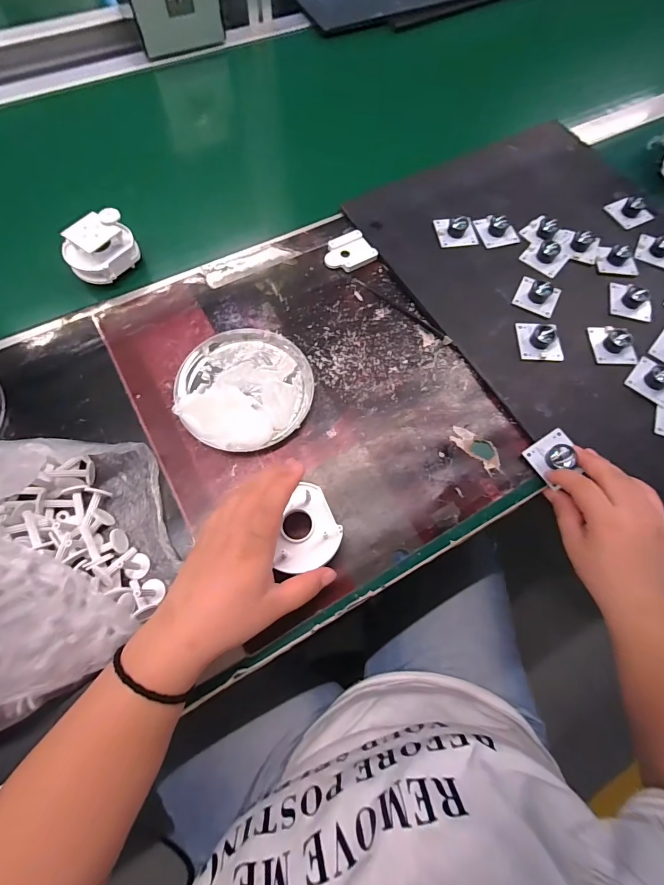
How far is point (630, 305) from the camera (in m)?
0.410
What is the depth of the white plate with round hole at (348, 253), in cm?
43.9
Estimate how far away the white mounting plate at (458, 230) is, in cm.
44.6
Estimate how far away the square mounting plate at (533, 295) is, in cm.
41.4
